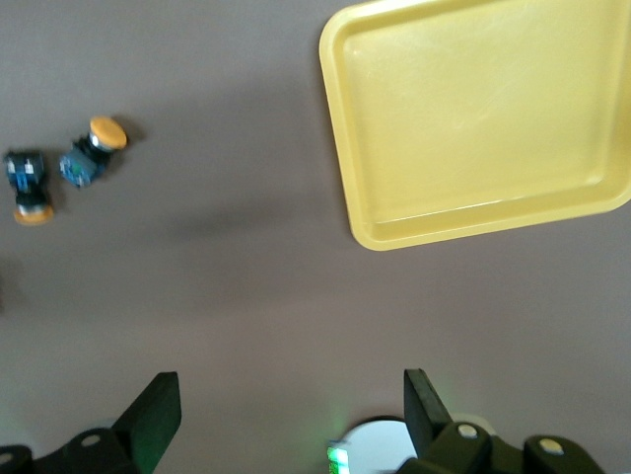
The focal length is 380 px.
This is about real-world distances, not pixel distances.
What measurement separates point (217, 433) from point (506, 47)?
713 millimetres

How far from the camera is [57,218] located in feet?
1.579

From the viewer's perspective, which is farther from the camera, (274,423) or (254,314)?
(274,423)

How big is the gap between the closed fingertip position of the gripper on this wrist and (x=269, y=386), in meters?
0.491

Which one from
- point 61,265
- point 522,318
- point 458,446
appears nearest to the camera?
point 458,446

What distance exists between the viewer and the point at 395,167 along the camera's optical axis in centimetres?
44.7

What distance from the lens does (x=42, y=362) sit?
1.952 feet

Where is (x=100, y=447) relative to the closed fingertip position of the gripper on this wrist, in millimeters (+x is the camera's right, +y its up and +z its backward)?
(-47, 4, 64)

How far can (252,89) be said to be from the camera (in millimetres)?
408

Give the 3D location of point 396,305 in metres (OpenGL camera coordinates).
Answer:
(0.112, -0.095, -0.540)

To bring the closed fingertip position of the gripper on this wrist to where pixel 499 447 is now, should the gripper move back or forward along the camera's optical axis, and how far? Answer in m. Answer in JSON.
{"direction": "back", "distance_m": 0.062}

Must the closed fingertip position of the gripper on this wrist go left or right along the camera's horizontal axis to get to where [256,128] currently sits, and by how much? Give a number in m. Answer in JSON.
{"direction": "left", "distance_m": 0.058}

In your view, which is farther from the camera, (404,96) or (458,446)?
(404,96)

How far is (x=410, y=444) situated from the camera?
61.2 centimetres

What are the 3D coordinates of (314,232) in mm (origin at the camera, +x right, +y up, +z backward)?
(-5, 8, -487)

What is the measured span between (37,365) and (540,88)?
79.6cm

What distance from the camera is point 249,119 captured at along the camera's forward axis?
42.3 centimetres

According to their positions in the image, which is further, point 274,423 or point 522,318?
point 274,423

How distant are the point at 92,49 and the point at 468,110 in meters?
0.404

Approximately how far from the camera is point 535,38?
0.383 meters

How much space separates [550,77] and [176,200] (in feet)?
1.454

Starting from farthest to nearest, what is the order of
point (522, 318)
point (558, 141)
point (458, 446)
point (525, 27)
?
point (522, 318), point (558, 141), point (525, 27), point (458, 446)

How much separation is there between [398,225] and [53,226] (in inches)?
17.34

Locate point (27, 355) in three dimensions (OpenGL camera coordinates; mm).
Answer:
(-453, -183, -589)

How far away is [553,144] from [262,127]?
0.332 metres

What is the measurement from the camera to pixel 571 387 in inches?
24.19

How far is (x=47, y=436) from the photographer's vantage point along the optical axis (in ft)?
2.225
